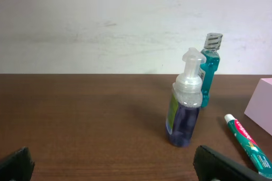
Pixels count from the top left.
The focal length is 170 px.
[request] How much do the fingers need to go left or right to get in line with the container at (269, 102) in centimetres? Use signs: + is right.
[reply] 31.9
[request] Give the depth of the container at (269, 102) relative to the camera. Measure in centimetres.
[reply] 34.7
